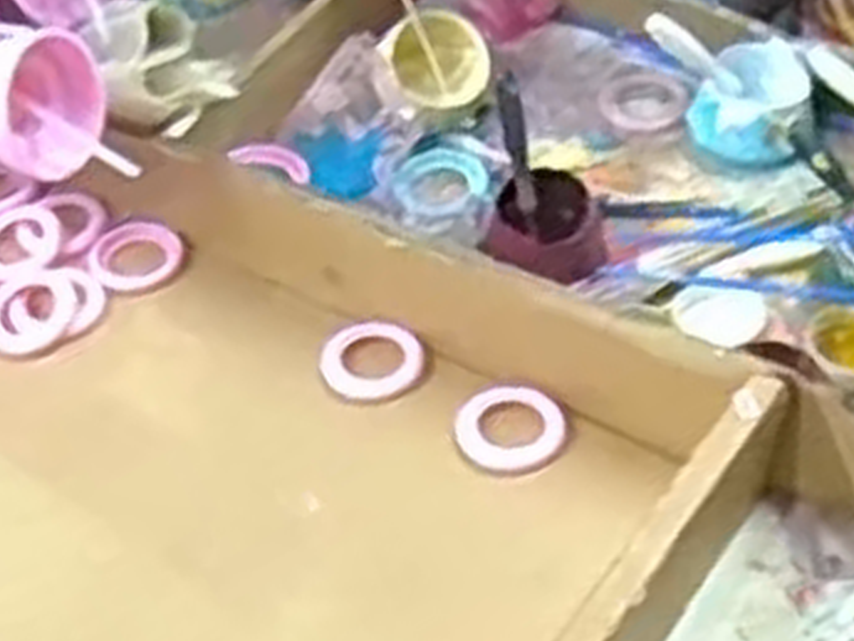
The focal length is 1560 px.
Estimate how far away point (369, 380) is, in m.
0.571
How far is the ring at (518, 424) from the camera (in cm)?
54.5
